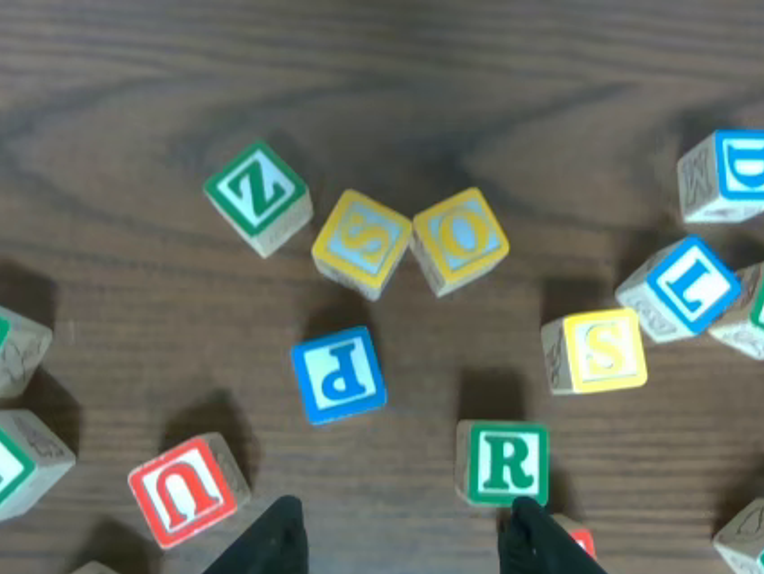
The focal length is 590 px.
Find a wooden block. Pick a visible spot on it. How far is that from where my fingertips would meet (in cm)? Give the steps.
Where the fingertips would meet: pixel (393, 531), depth ≈ 9.5 cm
Wooden block: pixel (461, 249), depth ≈ 22.6 cm
Ahead = object depth - fingertip depth = 22.6 - 9.5 = 13.1 cm
Right of the fingertips ≈ 2.5 cm
Down from the fingertips ≈ -6.3 cm
Straight-line distance = √(ahead² + right² + down²) = √(13.1² + 2.5² + (-6.3)²) = 14.7 cm
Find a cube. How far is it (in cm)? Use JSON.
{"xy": [732, 170], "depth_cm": 23.9}
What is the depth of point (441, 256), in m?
0.225
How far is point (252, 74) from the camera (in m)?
0.262
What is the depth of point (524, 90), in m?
0.269
